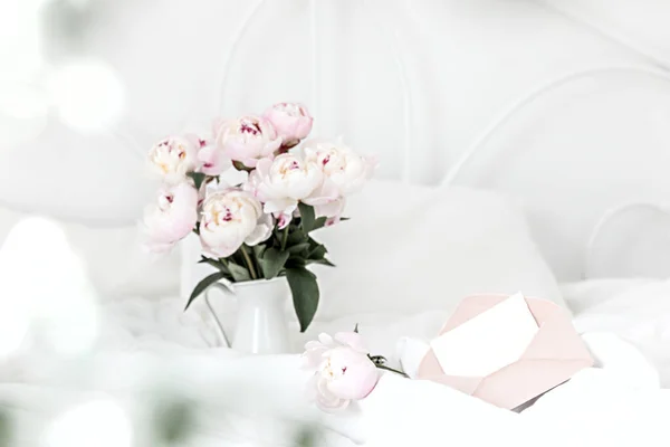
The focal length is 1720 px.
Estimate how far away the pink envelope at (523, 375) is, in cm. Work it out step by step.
Edge pixels: (420, 361), (593, 360)
Physical size ≈ 19.9 cm
Size in the image = sqrt((593 - 420)^2 + (361 - 360)^2) = 173 px
Distance from the camera = focal length * physical size / size in the image = 1720 * 19.9 / 173 = 197.8 cm
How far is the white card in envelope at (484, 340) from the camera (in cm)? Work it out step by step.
Edge pixels: (441, 368), (533, 317)
Physical size ≈ 12.6 cm
Size in the image = sqrt((533 - 441)^2 + (368 - 317)^2) = 105 px
Distance from the camera = focal length * physical size / size in the image = 1720 * 12.6 / 105 = 206.4 cm
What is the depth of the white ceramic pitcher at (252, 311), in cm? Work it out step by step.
Edge pixels: (203, 298), (287, 298)
Physical size ≈ 11.0 cm
Size in the image = 287 - 203 = 84 px
Distance from the camera = focal length * physical size / size in the image = 1720 * 11.0 / 84 = 225.2 cm
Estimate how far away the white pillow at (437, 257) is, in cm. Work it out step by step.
Edge pixels: (312, 269), (541, 254)
Physical size ≈ 35.0 cm
Size in the image = sqrt((541 - 312)^2 + (269 - 254)^2) = 229 px
Distance from the camera = focal length * physical size / size in the image = 1720 * 35.0 / 229 = 262.9 cm
